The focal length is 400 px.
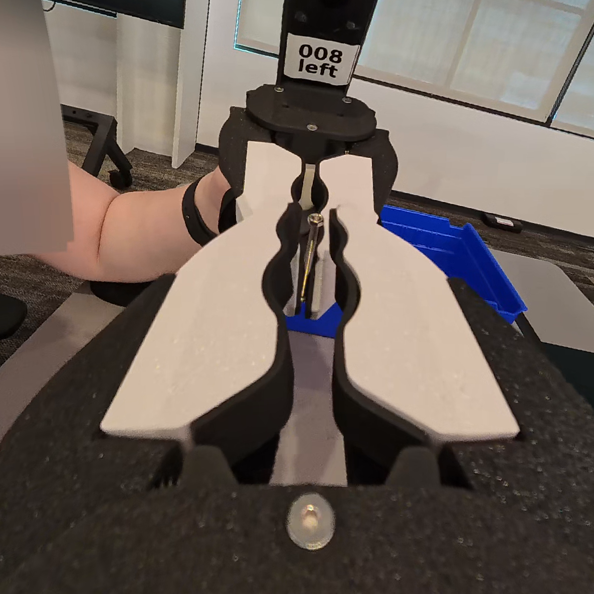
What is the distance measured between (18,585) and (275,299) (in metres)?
0.067

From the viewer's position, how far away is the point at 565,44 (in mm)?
2370

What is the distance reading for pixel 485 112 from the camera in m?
2.587

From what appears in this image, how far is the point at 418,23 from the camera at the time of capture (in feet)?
7.758

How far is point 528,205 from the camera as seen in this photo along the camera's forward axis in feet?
9.681

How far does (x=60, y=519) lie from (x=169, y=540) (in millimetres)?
17

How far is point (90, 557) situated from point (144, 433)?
1.8 cm

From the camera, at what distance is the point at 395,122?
267.0 cm

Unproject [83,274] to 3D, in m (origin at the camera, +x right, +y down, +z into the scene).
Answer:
(-0.228, -0.028, 0.445)

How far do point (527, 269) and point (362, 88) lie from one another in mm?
2266

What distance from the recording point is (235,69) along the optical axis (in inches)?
99.97

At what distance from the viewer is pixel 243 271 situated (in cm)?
9.6

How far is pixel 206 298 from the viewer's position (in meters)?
0.089

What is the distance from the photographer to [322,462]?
1.205 feet

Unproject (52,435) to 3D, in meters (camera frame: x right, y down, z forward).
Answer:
(-0.036, 0.020, 0.066)

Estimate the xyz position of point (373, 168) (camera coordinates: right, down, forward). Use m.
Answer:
(0.039, -0.065, 0.193)
